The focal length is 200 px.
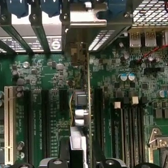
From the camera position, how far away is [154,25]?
0.208 m

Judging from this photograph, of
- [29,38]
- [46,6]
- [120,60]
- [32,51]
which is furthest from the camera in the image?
[120,60]

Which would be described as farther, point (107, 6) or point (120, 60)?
point (120, 60)

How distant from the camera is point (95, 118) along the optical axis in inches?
9.32

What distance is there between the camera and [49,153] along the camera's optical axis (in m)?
0.231

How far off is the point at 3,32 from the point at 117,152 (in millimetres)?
181

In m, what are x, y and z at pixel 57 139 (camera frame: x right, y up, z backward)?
(-0.031, -0.064, -0.234)

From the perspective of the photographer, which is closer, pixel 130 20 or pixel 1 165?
pixel 130 20

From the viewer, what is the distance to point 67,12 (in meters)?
0.126

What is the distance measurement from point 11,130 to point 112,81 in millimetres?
128

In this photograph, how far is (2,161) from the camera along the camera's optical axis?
22.0 cm

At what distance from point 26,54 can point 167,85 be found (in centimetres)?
17.3

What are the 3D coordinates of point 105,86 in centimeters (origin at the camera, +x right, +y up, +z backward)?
(2.5, -0.3, -24.1)

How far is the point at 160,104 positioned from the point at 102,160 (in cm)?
16.2

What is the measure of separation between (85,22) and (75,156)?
8.2 cm

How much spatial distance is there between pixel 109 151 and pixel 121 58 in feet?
0.356

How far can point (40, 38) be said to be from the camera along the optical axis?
0.537 feet

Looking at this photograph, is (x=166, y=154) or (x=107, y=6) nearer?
(x=107, y=6)

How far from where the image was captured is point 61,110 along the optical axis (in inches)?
9.18

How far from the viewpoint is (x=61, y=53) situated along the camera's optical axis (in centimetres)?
23.6

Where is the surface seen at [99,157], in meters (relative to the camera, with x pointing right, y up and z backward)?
(0.008, -0.039, -0.111)

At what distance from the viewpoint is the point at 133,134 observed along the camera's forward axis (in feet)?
0.792

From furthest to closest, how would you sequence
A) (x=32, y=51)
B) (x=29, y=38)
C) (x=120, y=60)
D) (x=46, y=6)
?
1. (x=120, y=60)
2. (x=32, y=51)
3. (x=29, y=38)
4. (x=46, y=6)
